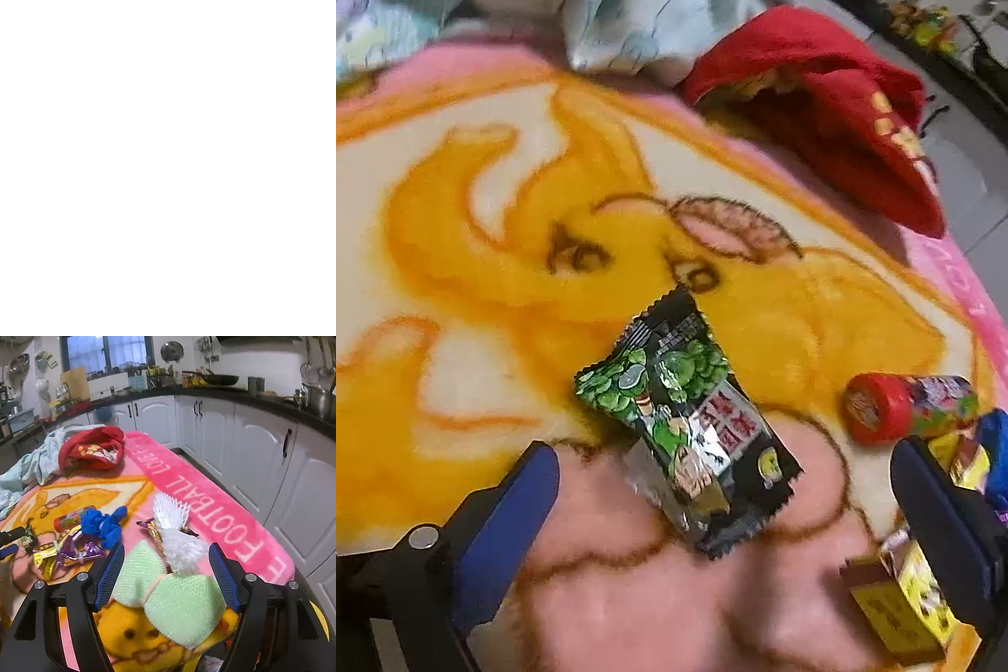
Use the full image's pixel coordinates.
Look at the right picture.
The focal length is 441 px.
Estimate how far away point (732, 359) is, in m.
0.181
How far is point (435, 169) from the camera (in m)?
0.153
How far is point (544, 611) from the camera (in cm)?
9.4
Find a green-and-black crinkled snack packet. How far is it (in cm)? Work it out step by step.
Position in the image: (688, 428)
Endpoints: (624, 330), (757, 533)
Size in the image = sqrt((757 - 624)^2 + (533 - 330)^2) = 243 px
Real size: about 7.9 cm
Distance from the camera = focal length * real size / size in the image = 441 * 7.9 / 243 = 14.3 cm
